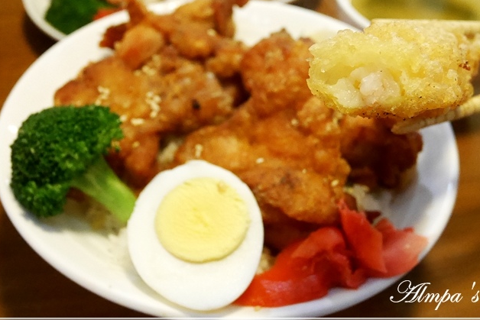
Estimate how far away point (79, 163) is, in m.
0.152
